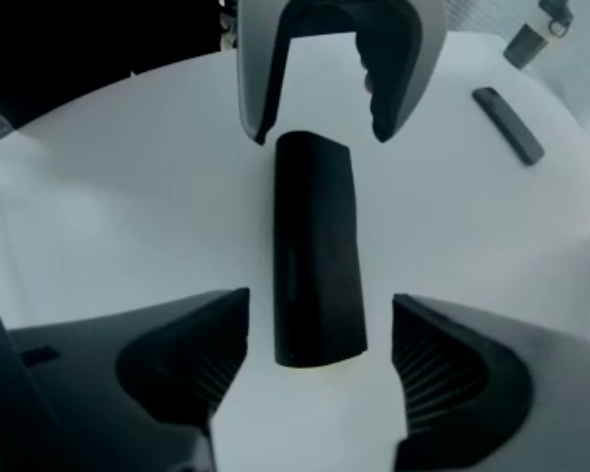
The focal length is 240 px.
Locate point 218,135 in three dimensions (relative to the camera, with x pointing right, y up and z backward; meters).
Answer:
(-0.075, 0.093, -0.209)

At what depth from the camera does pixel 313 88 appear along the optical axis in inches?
9.31

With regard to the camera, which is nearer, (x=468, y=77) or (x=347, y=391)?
(x=347, y=391)

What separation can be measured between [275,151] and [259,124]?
0.085 meters

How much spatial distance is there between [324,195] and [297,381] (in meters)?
0.140

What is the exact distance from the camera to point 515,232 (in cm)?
21.9

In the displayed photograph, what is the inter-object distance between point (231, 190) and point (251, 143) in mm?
52

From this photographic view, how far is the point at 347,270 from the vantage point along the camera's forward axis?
176 millimetres

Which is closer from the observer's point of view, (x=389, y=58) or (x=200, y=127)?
(x=389, y=58)

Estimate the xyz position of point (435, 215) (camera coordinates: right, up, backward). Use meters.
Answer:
(0.139, 0.015, -0.213)

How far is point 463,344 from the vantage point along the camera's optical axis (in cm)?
5.3

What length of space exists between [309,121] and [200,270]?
17.4 cm

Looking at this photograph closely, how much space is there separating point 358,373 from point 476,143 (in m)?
0.305

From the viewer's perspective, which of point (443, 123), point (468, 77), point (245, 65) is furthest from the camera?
point (468, 77)

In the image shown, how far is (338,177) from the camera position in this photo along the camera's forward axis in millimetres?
191

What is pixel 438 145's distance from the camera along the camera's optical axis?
237mm

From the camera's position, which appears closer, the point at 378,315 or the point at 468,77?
the point at 378,315

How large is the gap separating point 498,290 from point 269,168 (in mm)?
261

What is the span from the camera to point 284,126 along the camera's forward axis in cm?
21.9

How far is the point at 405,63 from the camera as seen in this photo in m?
0.096

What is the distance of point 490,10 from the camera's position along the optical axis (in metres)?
0.387

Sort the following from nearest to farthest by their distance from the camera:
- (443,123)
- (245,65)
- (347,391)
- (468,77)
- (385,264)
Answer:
(245,65), (347,391), (385,264), (443,123), (468,77)

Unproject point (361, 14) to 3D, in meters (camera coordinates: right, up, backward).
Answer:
(0.037, 0.123, -0.093)
